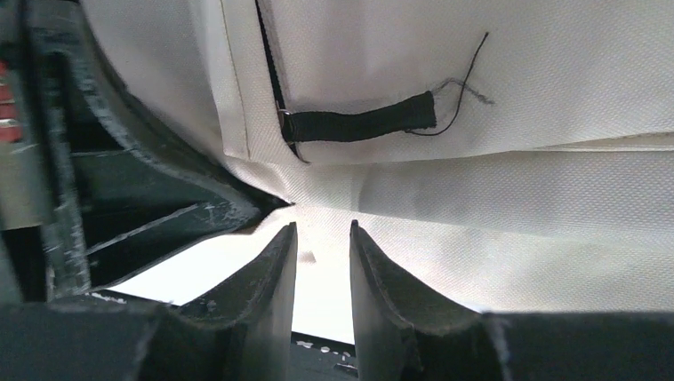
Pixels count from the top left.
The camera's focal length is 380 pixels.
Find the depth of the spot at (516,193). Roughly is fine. roughly 0.12 metres
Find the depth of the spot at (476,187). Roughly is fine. roughly 0.13 metres
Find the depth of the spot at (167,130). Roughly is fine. roughly 0.15 metres
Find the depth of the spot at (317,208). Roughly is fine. roughly 0.17 metres
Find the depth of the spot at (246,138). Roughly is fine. roughly 0.15 metres
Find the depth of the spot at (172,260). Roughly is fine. roughly 0.28 metres
